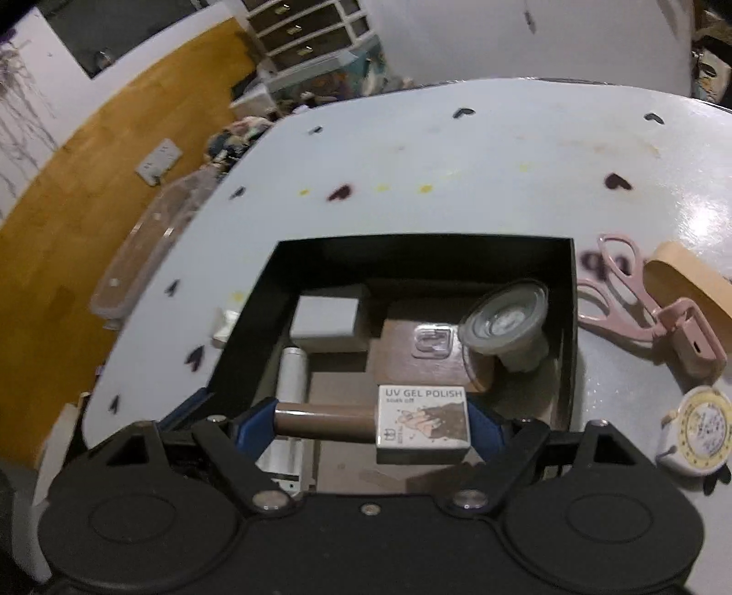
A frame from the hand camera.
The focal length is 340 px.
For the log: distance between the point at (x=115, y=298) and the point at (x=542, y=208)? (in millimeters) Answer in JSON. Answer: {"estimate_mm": 832}
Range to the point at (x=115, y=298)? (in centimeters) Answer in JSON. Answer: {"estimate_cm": 62.8}
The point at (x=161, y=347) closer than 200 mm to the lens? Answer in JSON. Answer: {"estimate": false}
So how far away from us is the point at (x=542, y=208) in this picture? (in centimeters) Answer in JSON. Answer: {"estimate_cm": 25.3}
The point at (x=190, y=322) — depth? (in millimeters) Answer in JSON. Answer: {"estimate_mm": 356}
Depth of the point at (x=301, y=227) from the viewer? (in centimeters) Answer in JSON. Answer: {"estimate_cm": 36.0}
